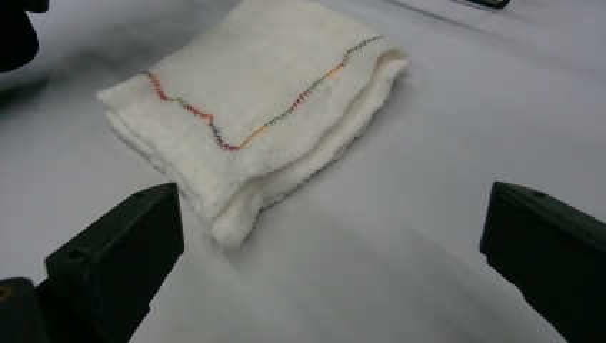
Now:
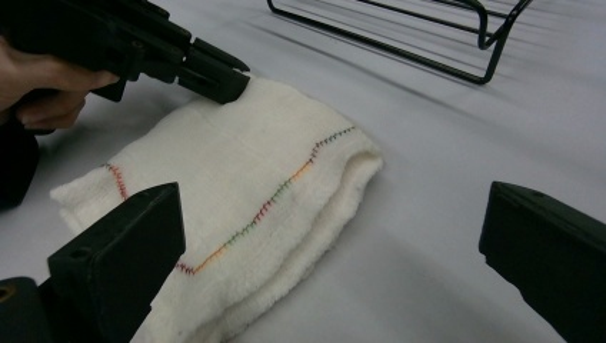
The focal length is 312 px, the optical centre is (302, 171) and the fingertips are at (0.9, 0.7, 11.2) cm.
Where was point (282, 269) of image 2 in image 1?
[317, 147]
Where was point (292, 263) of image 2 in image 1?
[326, 143]
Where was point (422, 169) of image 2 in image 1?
[443, 75]
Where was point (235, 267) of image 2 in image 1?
[276, 141]
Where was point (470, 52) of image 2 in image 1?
out of view
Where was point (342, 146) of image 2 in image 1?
[372, 50]
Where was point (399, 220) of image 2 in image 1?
[422, 115]
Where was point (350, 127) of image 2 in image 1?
[379, 36]
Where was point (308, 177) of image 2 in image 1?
[340, 76]
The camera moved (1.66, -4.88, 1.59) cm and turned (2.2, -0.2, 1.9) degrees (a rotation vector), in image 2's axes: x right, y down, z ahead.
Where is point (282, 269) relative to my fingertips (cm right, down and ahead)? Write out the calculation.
Same point in image 1: (317, 147)
Lens distortion: small
Corrected for the turn = (317, 147) rotated by (-2.2, 0.2, -1.9) degrees = (317, 159)
Disparity in y = 159 - 269 = -110 px
Pixels from centre = 159 - 171 = -12 px
Depth = (focal length * move down - pixels from centre * move ahead) / disparity = (312 * (-4.88) - (-12) * 1.59) / (-110) = (-1522.56 - (-19.08)) / (-110) = -1503.48 / (-110) = 13.7 cm
Right of the camera = (x - centre x) * depth / focal length = (282 - 302) * 13.7 / 312 = -0.9 cm
Down from the camera = (y - centre y) * depth / focal length = (269 - 171) * 13.7 / 312 = 4.3 cm
Offset = (right, down, depth) - fingertips = (-0.9, 4.3, 13.7) - (0.9, 0.7, 11.2) = (-1.8, 3.6, 2.5) cm
If I closed now, would that point be between the fingertips? no
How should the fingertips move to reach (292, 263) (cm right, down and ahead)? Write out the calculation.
Same point in image 1: (326, 143)
Lens distortion: small
Corrected for the turn = (326, 143) rotated by (-2.2, 0.2, -1.9) degrees = (326, 154)
Disparity in y = 154 - 263 = -109 px
Pixels from centre = 154 - 171 = -17 px
Depth = (focal length * move down - pixels from centre * move ahead) / disparity = (312 * (-4.88) - (-17) * 1.59) / (-109) = (-1522.56 - (-27.03)) / (-109) = -1495.53 / (-109) = 13.7 cm
Right of the camera = (x - centre x) * depth / focal length = (292 - 302) * 13.7 / 312 = -0.4 cm
Down from the camera = (y - centre y) * depth / focal length = (263 - 171) * 13.7 / 312 = 4.0 cm
Offset = (right, down, depth) - fingertips = (-0.4, 4.0, 13.7) - (0.9, 0.7, 11.2) = (-1.3, 3.3, 2.5) cm
If I closed now, would that point be between the fingertips? no
